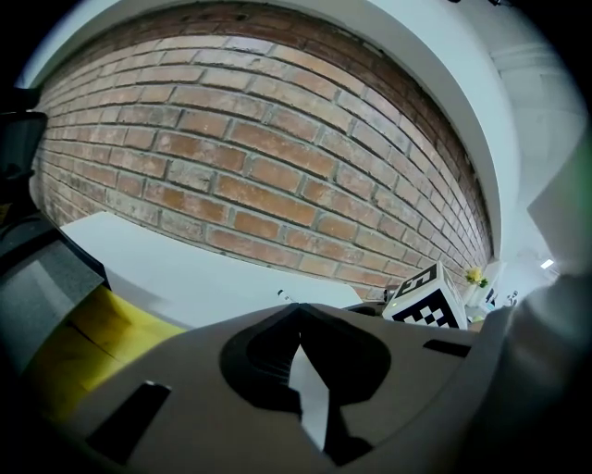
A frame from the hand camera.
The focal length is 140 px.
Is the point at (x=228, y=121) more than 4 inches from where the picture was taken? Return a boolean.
True

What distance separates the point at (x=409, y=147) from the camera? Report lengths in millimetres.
296 millimetres.

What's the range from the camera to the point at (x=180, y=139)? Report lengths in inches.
8.3 inches.

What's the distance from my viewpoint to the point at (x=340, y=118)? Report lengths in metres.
0.252 metres.

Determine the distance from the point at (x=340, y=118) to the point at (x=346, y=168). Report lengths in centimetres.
11.8 centimetres.

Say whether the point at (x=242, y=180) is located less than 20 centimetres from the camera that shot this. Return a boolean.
False

